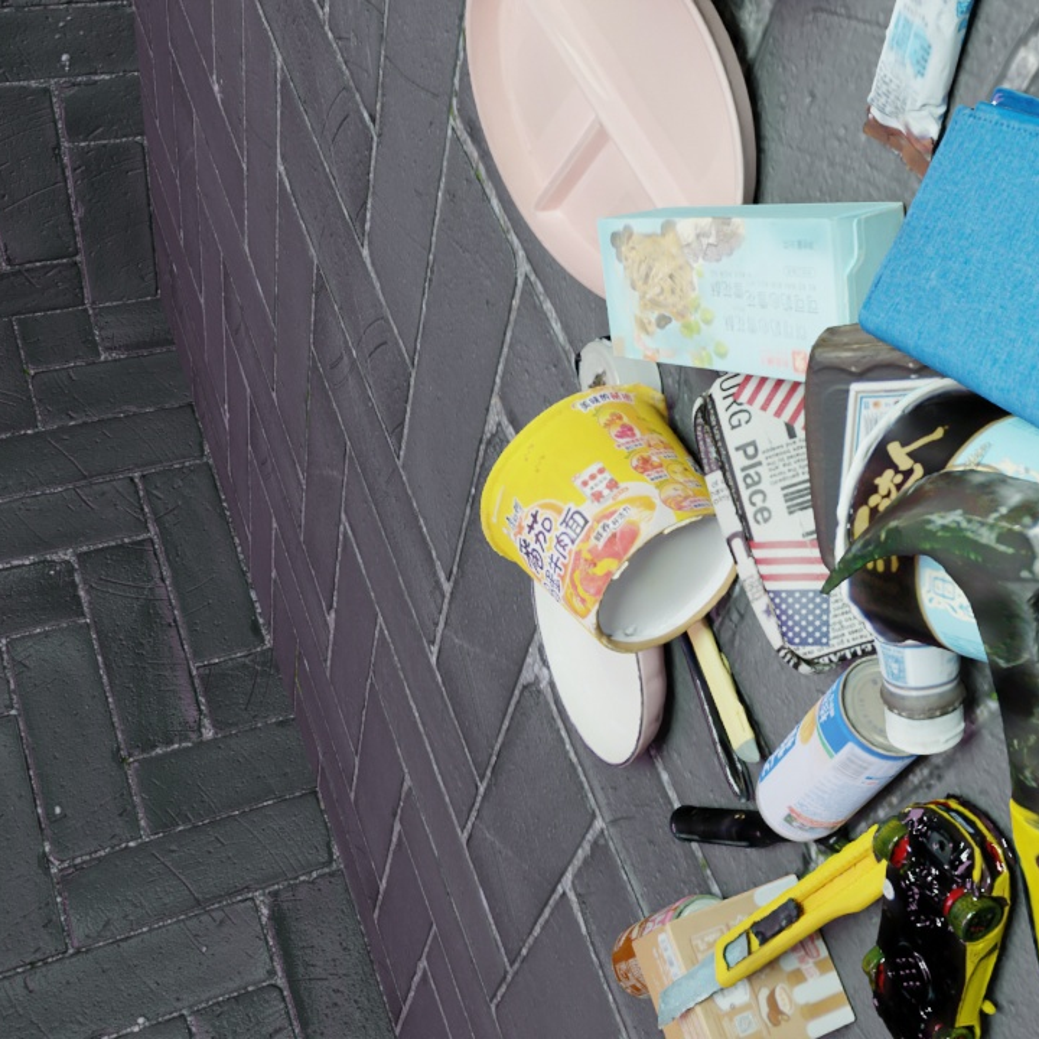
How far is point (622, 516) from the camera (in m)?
0.741
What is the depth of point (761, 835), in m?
0.823
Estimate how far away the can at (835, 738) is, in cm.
68.9
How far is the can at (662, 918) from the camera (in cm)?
96.2
